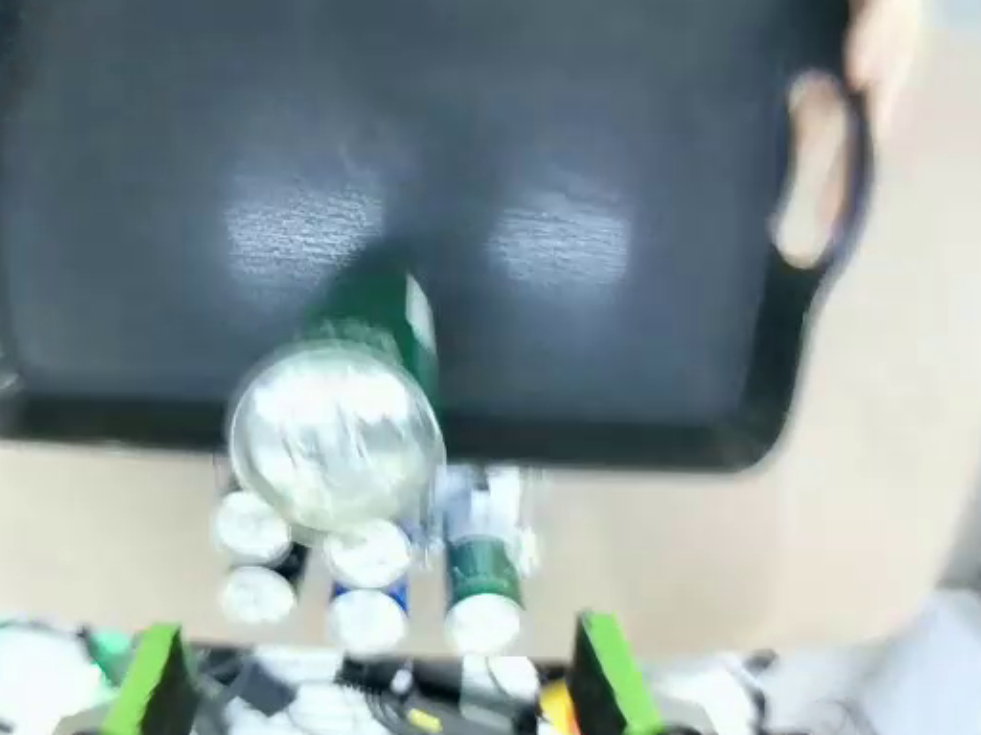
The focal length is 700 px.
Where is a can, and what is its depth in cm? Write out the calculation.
Location: (368, 554)
Endpoints: (328, 570), (410, 544)
Size in pixels = √((410 - 328)² + (570 - 544)²) = 86 px
Real size ≈ 5.2 cm
Depth = focal length × real size / size in pixels = 700 × 5.2 / 86 = 42.3 cm
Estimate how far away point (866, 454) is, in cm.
52.0
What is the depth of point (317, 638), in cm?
60.6
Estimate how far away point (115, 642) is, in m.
0.797
